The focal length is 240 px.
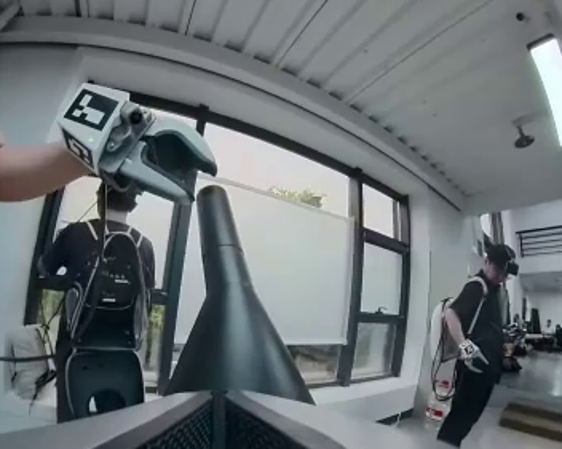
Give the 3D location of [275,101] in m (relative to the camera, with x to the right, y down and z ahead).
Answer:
(-0.014, -1.006, 1.957)

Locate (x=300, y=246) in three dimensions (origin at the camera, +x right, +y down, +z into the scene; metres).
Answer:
(0.180, 0.194, 2.173)

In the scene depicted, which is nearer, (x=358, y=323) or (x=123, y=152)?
(x=123, y=152)

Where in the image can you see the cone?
(233, 317)

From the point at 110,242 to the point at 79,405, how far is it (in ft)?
2.24

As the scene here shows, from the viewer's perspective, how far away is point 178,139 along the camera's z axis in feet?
0.97

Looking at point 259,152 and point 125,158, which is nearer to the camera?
point 125,158

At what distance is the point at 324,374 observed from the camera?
2.08m

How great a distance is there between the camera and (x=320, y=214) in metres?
2.37

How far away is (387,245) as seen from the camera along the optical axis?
2.73m

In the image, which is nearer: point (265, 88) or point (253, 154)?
point (265, 88)

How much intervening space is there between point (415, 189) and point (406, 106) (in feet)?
3.81

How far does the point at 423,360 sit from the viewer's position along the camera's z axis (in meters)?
2.30

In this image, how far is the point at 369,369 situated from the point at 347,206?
1784mm

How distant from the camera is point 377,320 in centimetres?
247.5

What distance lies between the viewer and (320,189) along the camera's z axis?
2478 mm

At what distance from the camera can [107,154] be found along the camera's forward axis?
0.785 feet

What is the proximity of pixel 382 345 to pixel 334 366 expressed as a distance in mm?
749
